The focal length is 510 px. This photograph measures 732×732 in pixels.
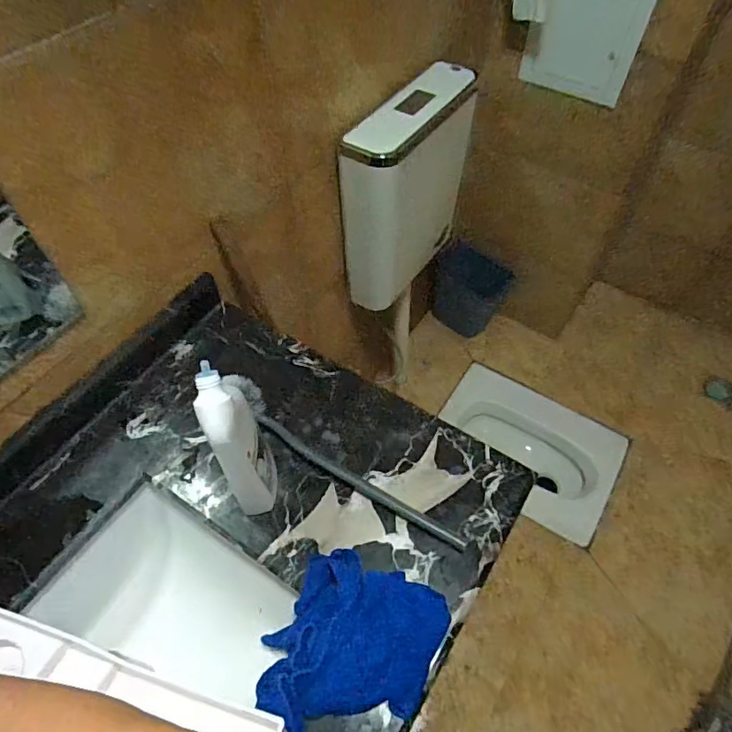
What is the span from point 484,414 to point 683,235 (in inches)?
29.39

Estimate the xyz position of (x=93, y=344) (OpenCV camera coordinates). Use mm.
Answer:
(-342, -27, 633)

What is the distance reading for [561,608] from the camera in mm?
1228

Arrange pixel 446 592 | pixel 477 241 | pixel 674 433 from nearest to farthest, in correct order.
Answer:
1. pixel 446 592
2. pixel 674 433
3. pixel 477 241

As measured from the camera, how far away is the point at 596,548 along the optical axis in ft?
4.28

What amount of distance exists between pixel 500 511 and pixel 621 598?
0.89 meters

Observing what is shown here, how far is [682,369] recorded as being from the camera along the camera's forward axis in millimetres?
1473

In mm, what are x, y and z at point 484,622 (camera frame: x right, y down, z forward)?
(279, 608, 1198)

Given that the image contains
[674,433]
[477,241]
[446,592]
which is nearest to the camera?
[446,592]

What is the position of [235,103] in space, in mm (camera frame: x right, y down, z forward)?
(-171, -344, 664)

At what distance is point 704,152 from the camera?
1330 millimetres

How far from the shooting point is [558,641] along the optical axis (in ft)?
3.89

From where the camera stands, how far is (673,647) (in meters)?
1.16

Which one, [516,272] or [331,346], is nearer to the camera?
[331,346]

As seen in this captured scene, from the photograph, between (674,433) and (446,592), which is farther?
(674,433)

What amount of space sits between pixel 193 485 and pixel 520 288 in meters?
1.32

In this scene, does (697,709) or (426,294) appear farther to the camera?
(426,294)

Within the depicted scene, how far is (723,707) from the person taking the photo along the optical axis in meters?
1.06

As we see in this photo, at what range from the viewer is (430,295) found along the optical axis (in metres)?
1.66

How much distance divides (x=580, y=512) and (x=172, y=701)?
132.7 centimetres

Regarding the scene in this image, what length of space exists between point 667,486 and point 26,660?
4.744 ft

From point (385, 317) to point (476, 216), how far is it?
0.53 meters

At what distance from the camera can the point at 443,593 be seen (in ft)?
1.78
